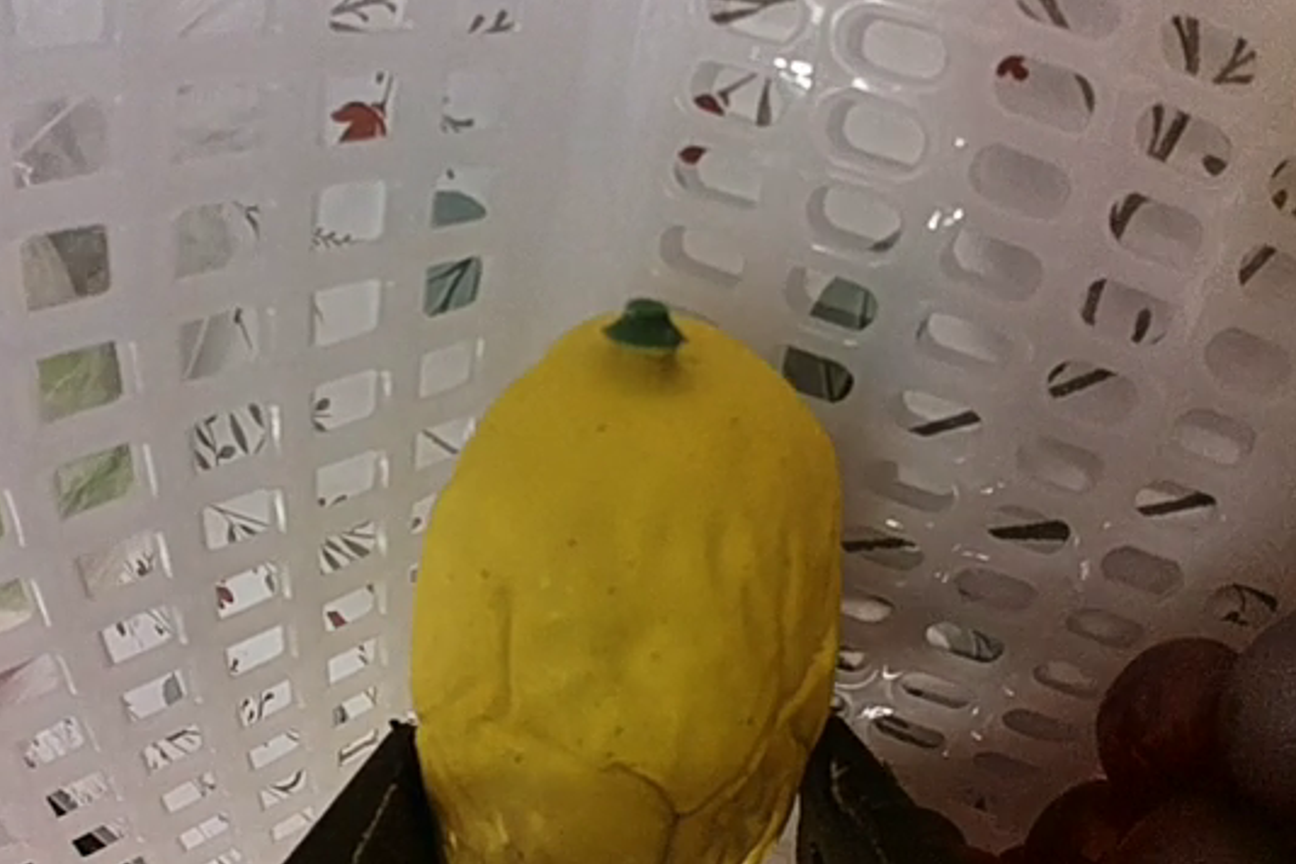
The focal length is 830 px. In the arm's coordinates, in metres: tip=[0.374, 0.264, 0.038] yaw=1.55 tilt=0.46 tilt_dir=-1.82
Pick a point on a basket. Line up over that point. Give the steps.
Basket: pixel (270, 86)
Going straight down, the gripper lands at: (616, 758)
Gap right in the image ~ -0.022 m
Gap up in the image ~ 0.080 m
Image right, in the arm's axes = (cos(yaw), sin(yaw)) = (cos(1.55), sin(1.55)) = (0.021, 1.000)
Image up, in the arm's axes = (-sin(yaw), cos(yaw)) = (-1.000, 0.021)
Move = gap right * image right + gap up * image up = -0.022 * (0.021, 1.000) + 0.080 * (-1.000, 0.021) = (-0.080, -0.020) m
Goal = tip + move = (0.374, 0.264) + (-0.080, -0.020) = (0.294, 0.244) m
Length of the move = sqrt((-0.080)**2 + (-0.020)**2) = 0.082 m
Lined up before the move (within 0.02 m)? 0.082 >= 0.02, so no
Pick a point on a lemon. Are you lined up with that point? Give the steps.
Lemon: pixel (627, 624)
Going straight down, the gripper lands at: (616, 758)
Gap right in the image ~ 0.009 m
Gap up in the image ~ 0.035 m
Image right, in the arm's axes = (cos(yaw), sin(yaw)) = (cos(1.55), sin(1.55)) = (0.021, 1.000)
Image up, in the arm's axes = (-sin(yaw), cos(yaw)) = (-1.000, 0.021)
Move = gap right * image right + gap up * image up = 0.009 * (0.021, 1.000) + 0.035 * (-1.000, 0.021) = (-0.035, 0.010) m
Goal = tip + move = (0.374, 0.264) + (-0.035, 0.010) = (0.339, 0.274) m
Length of the move = sqrt((-0.035)**2 + 0.010**2) = 0.036 m
Lined up (within 0.02 m)? 0.036 >= 0.02, so no
